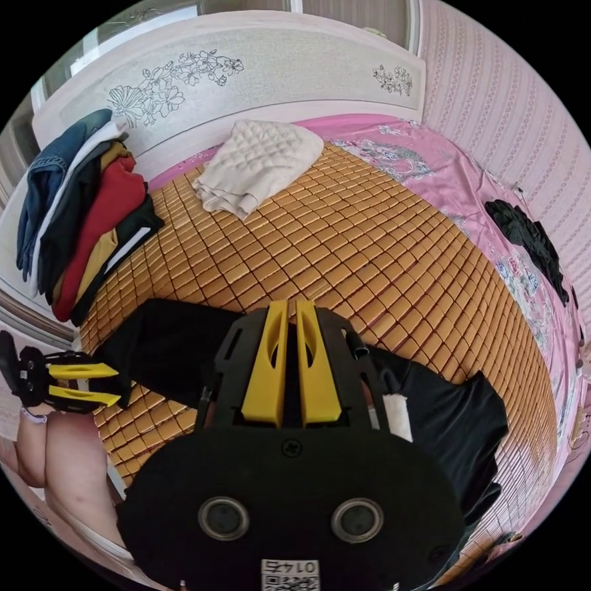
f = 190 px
- What's farther from the viewpoint: the cream quilted cloth located at (258, 162) or the spot at pixel (302, 272)? Answer in a sentence.
- In terms of distance to the camera, between the cream quilted cloth located at (258, 162) and the spot at pixel (302, 272) the larger belongs to the cream quilted cloth located at (258, 162).
- If I'm looking through this camera, how far away is the sleeve located at (166, 349), in inches? Answer in a sentence.
- The depth at the sleeve located at (166, 349) is 9.8 inches.
- Is the spot at pixel (386, 314) or is the spot at pixel (207, 262) the farther one from the camera? Answer in a sentence.
- Of the spot at pixel (386, 314) and the spot at pixel (207, 262), the more distant from the viewpoint is the spot at pixel (207, 262).
- How far from the camera would you say the spot at pixel (224, 268) is, in inches? Answer in a sentence.
- From the viewpoint of this photo, the spot at pixel (224, 268) is 12.6 inches away.
- Find the distance between the spot at pixel (176, 411) and the camera. Answer in inches. Answer in a sentence.
- In camera coordinates, the spot at pixel (176, 411) has a depth of 8.4 inches.
- Find the distance between the spot at pixel (260, 142) and the camera. Answer in inches. Answer in a sentence.
- The spot at pixel (260, 142) is at a depth of 15.5 inches.
- Distance from the cream quilted cloth located at (258, 162) to the spot at pixel (302, 272), in inches? Answer in a sentence.
- A string stretched from the spot at pixel (302, 272) to the cream quilted cloth located at (258, 162) would measure 12.1 inches.
- Camera-to-spot at pixel (181, 362) range, in inches? Answer in a sentence.
- The z-distance from the camera to the spot at pixel (181, 362) is 9.5 inches.
